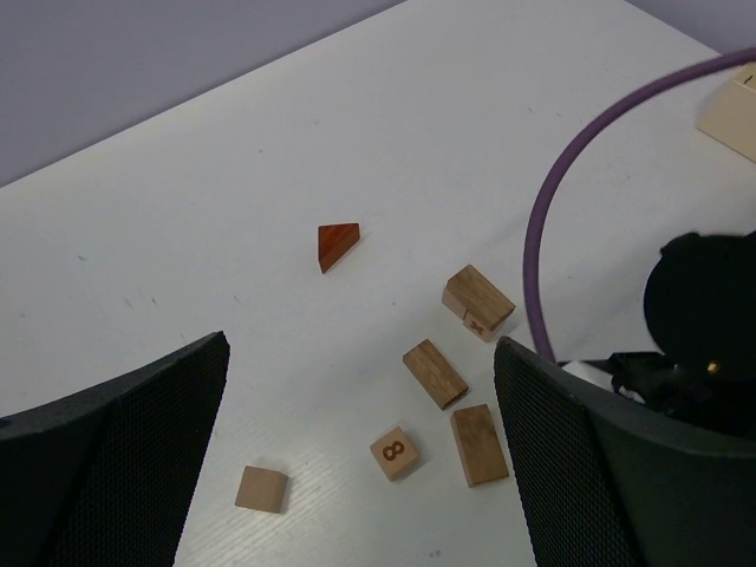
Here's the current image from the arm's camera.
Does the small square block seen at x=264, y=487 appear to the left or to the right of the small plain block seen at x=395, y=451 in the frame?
left
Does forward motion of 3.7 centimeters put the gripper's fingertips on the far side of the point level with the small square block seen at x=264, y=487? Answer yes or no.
Yes
